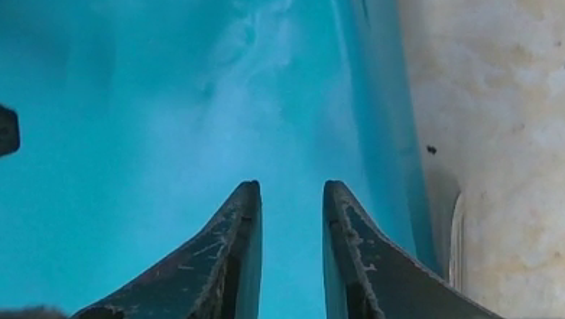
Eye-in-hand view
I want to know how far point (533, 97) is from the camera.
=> ~8.8 in
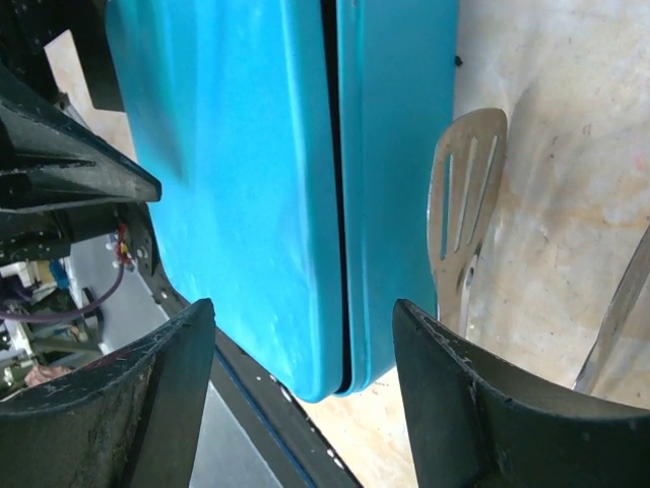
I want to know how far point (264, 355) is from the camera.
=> ~8.5 in
